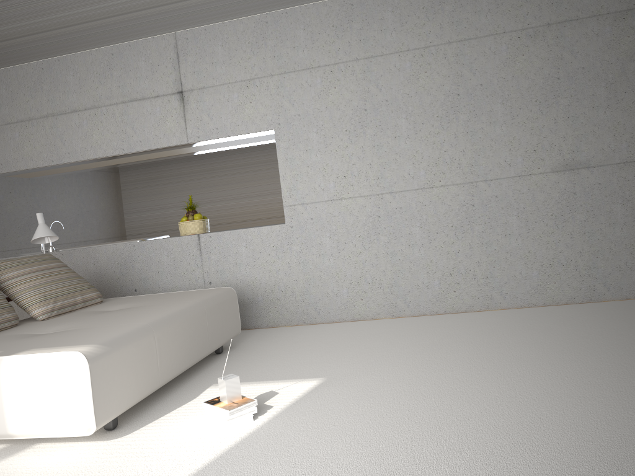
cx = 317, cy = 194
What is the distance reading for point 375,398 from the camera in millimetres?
3102

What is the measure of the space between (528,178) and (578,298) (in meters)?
1.15

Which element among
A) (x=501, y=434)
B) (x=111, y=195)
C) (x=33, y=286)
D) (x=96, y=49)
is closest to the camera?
(x=501, y=434)

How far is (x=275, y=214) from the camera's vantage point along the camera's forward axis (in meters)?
9.75

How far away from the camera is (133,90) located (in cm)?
584

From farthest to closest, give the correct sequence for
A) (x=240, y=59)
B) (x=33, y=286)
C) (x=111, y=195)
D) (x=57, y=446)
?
(x=111, y=195) → (x=240, y=59) → (x=33, y=286) → (x=57, y=446)

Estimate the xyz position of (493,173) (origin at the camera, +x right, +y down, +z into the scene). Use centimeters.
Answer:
(162, -19, 502)

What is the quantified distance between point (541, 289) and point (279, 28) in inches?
139

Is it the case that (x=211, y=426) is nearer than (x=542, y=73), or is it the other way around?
(x=211, y=426)

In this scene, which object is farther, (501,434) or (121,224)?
(121,224)

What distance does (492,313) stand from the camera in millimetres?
4867

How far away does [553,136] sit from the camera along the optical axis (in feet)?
16.1

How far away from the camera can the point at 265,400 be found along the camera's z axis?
130 inches

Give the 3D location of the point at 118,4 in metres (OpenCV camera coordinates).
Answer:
(-1.77, -1.69, 4.89)

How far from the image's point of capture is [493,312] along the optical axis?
491cm

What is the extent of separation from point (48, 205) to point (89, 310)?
4.63 m

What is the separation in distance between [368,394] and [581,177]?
9.71 ft

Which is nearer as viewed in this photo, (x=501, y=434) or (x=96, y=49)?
(x=501, y=434)

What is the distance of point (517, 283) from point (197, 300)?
9.31 feet

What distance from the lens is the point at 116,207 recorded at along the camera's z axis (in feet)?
33.5

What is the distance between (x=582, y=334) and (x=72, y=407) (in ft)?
10.8

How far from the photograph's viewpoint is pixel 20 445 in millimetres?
3043

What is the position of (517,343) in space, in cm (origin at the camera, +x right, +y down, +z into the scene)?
(141, 105, 385)
